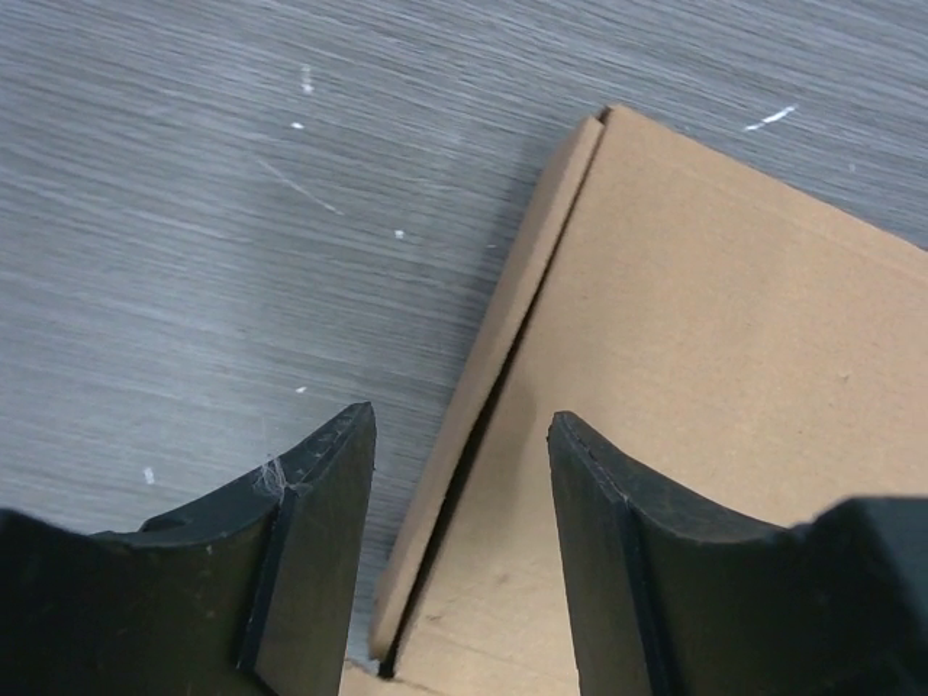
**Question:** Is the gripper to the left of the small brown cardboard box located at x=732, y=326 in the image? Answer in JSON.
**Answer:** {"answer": true}

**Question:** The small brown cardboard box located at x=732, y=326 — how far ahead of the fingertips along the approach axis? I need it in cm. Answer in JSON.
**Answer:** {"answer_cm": 3.4}

